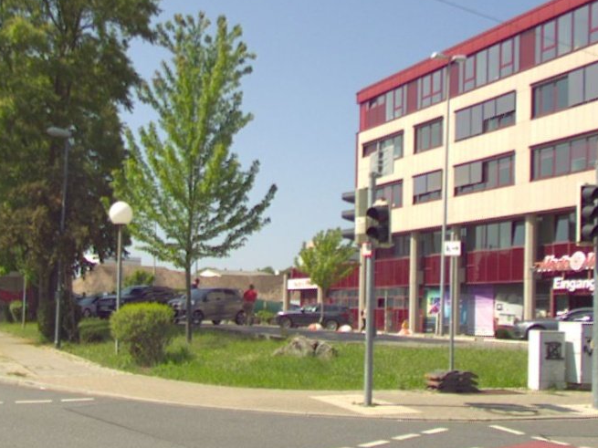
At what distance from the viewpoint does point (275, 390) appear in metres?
15.3

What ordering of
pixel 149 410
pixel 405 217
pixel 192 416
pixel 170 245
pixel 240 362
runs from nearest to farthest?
pixel 192 416
pixel 149 410
pixel 240 362
pixel 170 245
pixel 405 217

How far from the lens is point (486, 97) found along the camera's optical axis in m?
59.3

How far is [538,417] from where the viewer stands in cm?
1275

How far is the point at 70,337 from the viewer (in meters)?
25.7

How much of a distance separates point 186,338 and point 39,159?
28.8ft

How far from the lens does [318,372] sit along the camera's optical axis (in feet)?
53.8

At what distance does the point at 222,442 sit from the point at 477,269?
5260cm

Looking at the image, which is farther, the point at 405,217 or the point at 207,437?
the point at 405,217

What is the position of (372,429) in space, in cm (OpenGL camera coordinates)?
(86, -243, -1124)

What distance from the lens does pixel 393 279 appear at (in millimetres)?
70541

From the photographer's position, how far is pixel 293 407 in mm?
13133

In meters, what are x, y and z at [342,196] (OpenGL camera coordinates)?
(0.60, 0.38, -13.63)

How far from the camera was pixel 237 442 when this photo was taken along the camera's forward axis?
32.9 feet

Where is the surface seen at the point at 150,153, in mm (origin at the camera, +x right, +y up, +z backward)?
(-3623, 1654, -21931)

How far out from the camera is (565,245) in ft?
177

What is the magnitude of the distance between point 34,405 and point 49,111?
16842mm

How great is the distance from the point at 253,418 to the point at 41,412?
2.95m

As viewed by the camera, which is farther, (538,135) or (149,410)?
(538,135)

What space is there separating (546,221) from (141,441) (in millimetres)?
48870

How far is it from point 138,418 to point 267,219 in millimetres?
12482

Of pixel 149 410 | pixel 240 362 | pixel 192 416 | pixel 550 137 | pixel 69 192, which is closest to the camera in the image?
pixel 192 416

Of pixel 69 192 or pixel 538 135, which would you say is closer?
pixel 69 192
